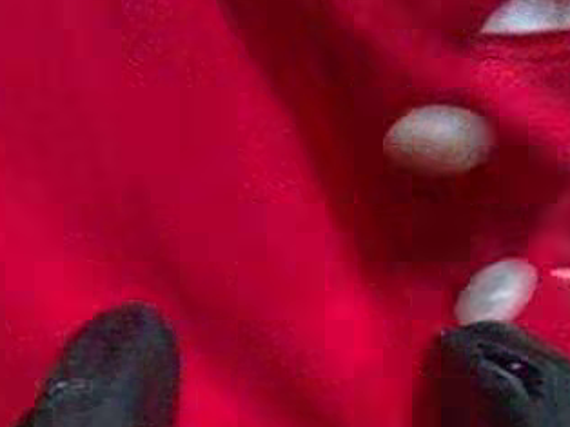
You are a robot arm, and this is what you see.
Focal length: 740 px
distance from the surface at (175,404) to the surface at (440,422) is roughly 3.4 centimeters
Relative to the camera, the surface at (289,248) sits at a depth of 10.2 centimeters.
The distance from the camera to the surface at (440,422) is 9.1 centimeters.
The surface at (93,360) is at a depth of 7.7 centimeters.
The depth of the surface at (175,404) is 8.2 centimeters.
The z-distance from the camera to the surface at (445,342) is 9.5 centimeters.
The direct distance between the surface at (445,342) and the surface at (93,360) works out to 4.5 centimeters.
